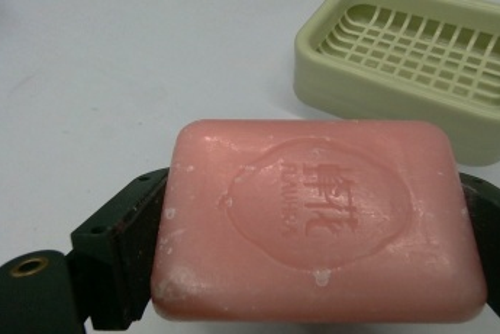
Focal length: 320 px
the pink soap bar span: 7.1 cm
estimated width of the pink soap bar: 4.8 cm
sensor-to-soap dish distance: 17.4 cm
